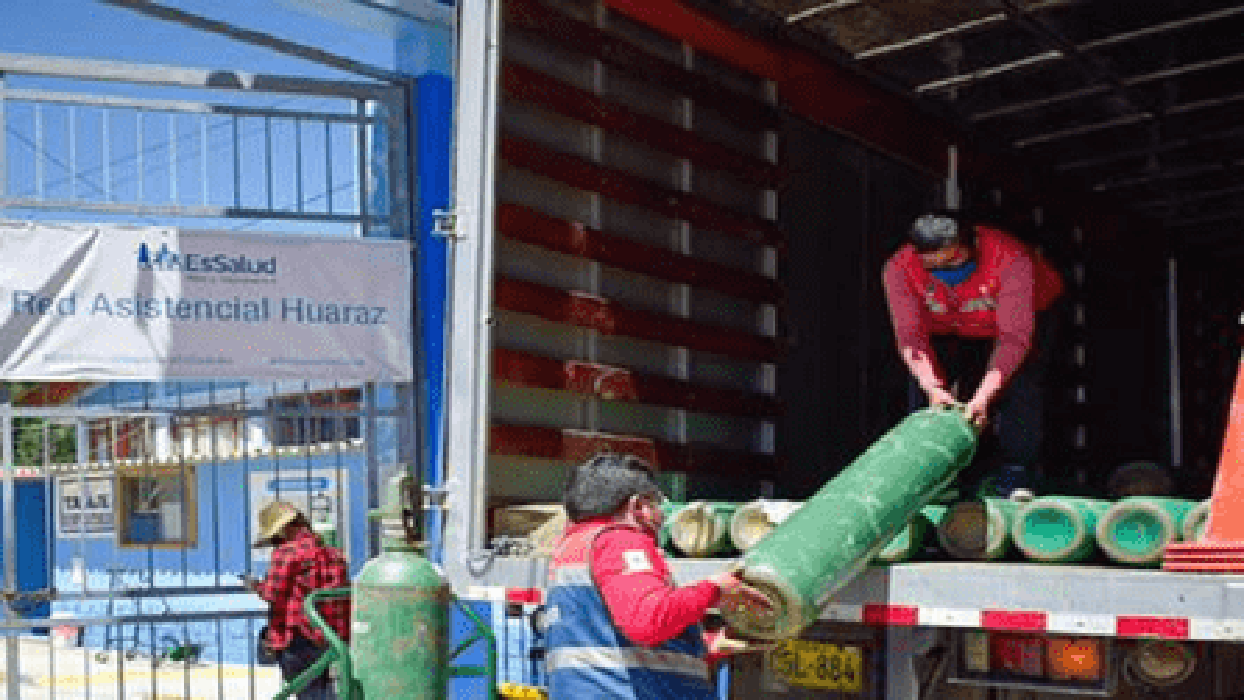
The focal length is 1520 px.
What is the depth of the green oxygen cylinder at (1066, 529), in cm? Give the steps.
Edges: (1009, 530), (1096, 530)
Real size: about 24.0 cm
Size in the image = 1096 - 1009 = 87 px
Depth = focal length * real size / size in the image = 1520 * 24.0 / 87 = 419.3 cm
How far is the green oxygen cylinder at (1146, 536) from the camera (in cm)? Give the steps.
Edges: (1097, 547), (1199, 504)
Real size: about 29.4 cm
Size in the image = sqrt((1199 - 1097)^2 + (547 - 504)^2) = 111 px
Depth = focal length * real size / size in the image = 1520 * 29.4 / 111 = 402.6 cm
